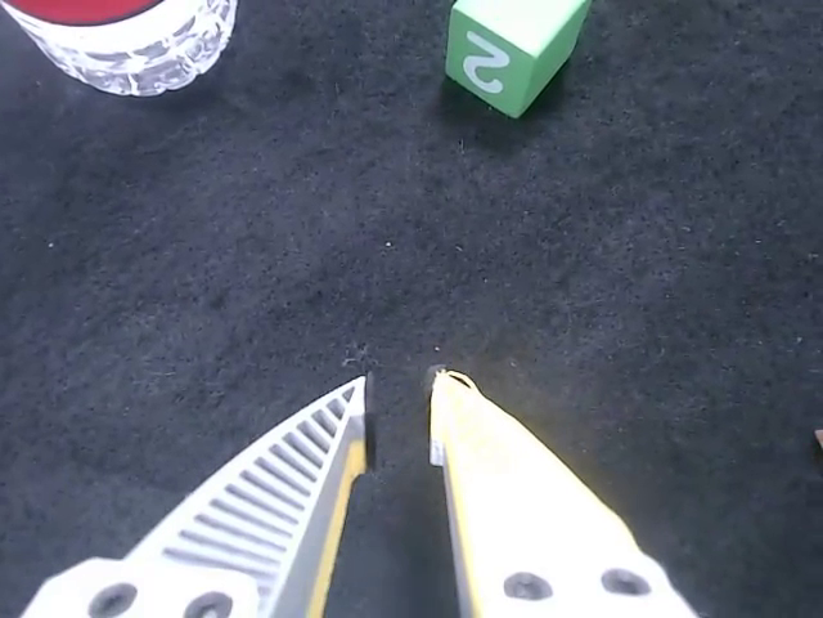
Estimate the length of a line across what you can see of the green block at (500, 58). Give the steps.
Physical size ≈ 3.5 cm
Edge pixels: (446, 58), (567, 58)
Size in pixels = 567 - 446 = 121 px
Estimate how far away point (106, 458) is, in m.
0.15
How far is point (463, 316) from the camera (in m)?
0.16
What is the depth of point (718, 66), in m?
0.18
